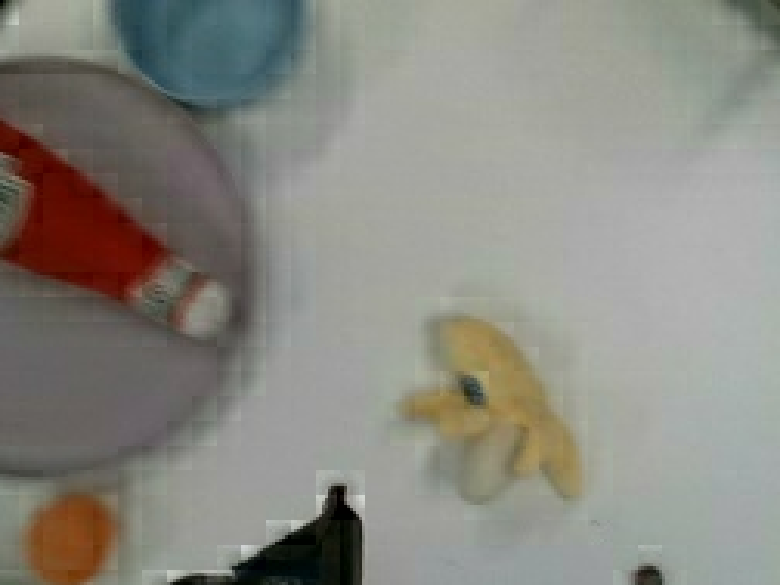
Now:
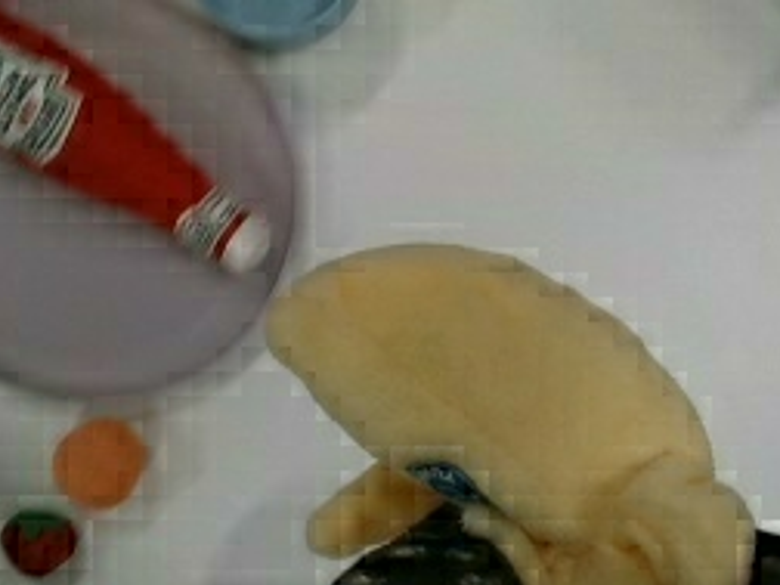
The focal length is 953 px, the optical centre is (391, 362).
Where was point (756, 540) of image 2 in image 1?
on the gripper
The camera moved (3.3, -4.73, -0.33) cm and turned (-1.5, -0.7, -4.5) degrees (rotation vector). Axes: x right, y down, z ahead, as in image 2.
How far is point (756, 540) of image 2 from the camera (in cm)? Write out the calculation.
Same point in image 1: it moves with the camera, so can't triangulate
Depth ≈ 14.7 cm
